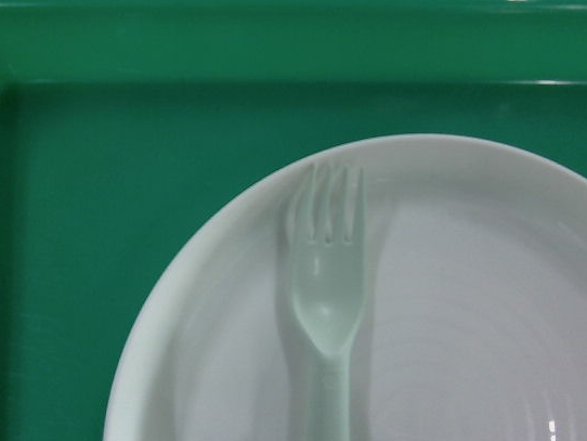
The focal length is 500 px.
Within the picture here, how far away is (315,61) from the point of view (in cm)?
16.4

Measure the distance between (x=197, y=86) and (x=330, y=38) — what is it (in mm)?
47

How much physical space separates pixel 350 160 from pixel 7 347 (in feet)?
0.401

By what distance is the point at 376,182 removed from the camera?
0.158m

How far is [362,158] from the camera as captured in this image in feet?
0.500

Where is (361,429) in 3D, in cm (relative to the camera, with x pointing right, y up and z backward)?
(2.1, -6.4, -15.4)

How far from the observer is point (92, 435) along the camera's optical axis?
0.510 ft

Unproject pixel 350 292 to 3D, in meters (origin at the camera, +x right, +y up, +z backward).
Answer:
(0.018, -0.022, -0.157)

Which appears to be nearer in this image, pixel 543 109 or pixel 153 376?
pixel 153 376

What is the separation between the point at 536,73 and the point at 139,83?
0.134 m

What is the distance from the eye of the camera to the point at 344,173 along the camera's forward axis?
0.154 m

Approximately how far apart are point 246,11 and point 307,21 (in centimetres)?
1.8

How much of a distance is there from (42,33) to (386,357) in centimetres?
14.2

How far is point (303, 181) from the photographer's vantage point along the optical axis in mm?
152

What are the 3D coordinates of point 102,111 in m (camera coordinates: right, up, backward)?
(-0.064, 0.037, -0.168)

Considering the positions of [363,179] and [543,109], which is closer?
[363,179]

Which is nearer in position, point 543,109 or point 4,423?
point 4,423

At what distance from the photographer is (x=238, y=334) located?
0.155 m

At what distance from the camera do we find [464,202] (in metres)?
0.163

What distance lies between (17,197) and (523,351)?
0.558 ft

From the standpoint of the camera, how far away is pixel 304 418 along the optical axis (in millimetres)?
153
